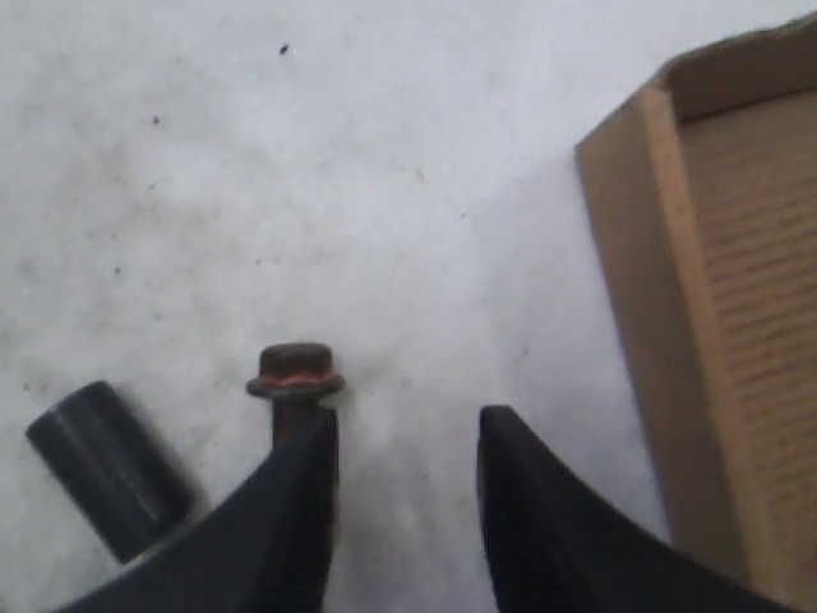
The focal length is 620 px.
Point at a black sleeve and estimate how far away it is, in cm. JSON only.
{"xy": [110, 466], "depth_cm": 12.7}
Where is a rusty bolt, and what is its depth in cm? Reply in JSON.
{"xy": [296, 372], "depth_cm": 13.0}
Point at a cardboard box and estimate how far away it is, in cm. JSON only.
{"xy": [638, 293], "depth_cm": 13.1}
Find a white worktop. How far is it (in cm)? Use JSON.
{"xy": [321, 153], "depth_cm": 14.7}
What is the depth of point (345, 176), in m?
0.148
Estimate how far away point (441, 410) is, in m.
0.148
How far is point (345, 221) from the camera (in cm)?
14.7
